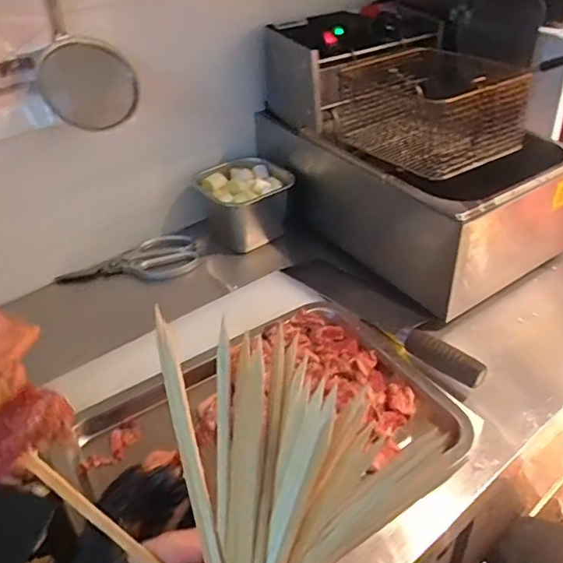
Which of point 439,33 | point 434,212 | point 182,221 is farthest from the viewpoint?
point 182,221

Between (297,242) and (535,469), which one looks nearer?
(297,242)

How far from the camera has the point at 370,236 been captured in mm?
740

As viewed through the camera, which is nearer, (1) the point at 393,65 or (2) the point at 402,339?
(2) the point at 402,339

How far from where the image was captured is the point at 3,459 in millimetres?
216

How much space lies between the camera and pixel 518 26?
69.6 centimetres

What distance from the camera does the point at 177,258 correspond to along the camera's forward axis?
2.599 feet

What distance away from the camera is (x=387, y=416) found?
53.0cm

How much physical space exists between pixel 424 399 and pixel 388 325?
188mm

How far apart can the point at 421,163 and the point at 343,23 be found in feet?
0.914

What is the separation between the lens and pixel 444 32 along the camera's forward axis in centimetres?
78.8

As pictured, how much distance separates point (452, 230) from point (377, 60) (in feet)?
1.143

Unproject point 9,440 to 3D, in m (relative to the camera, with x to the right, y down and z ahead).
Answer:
(-0.106, 0.062, 0.216)

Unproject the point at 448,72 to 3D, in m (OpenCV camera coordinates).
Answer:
(0.251, -0.314, 0.777)

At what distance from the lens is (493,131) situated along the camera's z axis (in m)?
0.650

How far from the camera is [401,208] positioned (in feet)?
2.136

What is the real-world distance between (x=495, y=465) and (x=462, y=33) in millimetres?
615

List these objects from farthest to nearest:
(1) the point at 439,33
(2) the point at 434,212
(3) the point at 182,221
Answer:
1. (3) the point at 182,221
2. (1) the point at 439,33
3. (2) the point at 434,212

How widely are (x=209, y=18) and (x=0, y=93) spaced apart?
0.532 metres

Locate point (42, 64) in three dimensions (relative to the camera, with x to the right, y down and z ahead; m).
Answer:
(-0.277, -0.252, 0.619)

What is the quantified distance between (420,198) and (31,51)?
479 millimetres

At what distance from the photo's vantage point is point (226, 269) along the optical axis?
33.60 inches

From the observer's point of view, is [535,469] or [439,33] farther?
[535,469]
